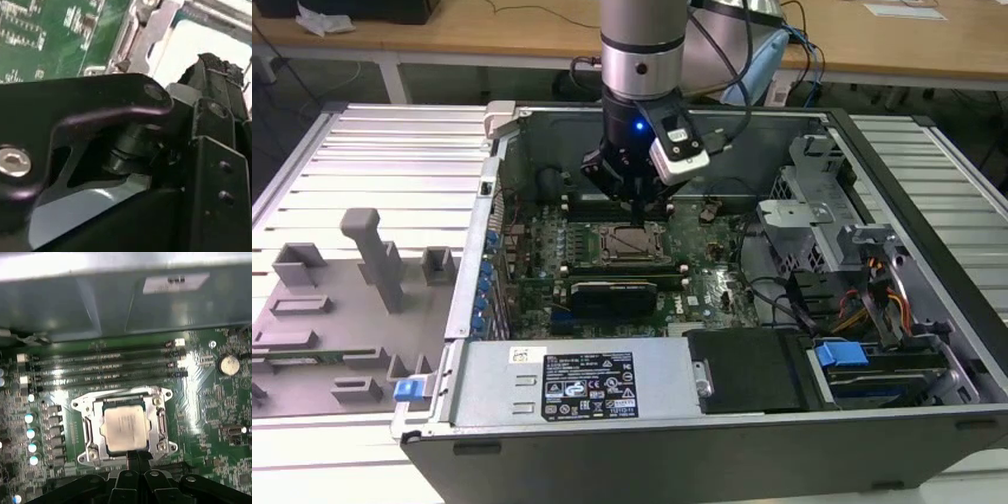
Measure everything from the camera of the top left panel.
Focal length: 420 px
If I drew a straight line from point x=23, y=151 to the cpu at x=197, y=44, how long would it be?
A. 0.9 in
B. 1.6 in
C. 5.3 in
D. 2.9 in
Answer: C
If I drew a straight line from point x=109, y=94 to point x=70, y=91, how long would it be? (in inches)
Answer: 0.4 in
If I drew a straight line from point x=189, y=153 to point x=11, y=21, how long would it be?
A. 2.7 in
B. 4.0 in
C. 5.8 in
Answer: C
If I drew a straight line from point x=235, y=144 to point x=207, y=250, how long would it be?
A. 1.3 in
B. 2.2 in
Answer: B
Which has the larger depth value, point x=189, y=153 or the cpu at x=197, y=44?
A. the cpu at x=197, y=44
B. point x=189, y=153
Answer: A
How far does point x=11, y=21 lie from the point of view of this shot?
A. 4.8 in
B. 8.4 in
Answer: B
